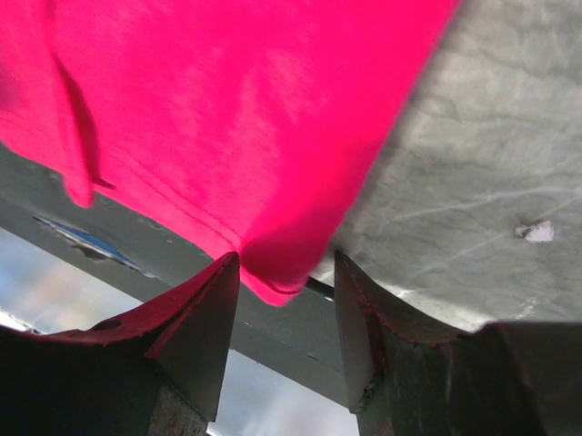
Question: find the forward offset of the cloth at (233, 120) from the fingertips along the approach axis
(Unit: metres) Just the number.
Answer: 0.016

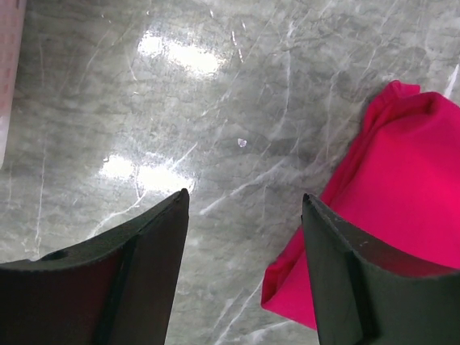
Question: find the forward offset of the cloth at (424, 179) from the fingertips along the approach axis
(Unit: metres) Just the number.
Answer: 0.054

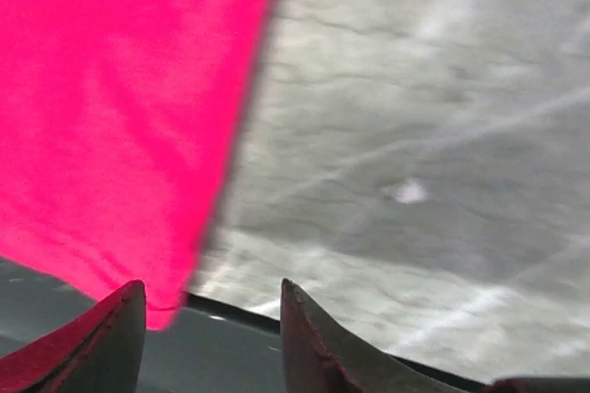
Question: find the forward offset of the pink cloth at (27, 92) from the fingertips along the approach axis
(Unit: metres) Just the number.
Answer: 0.050

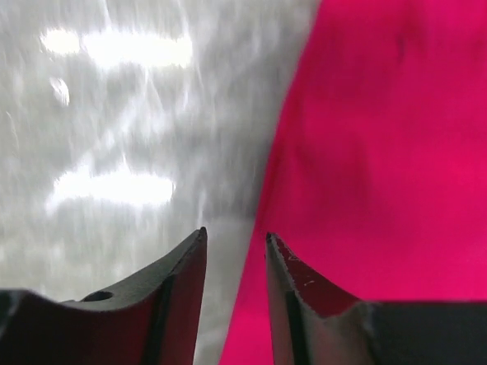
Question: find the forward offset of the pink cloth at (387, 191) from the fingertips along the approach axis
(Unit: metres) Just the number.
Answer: 0.040

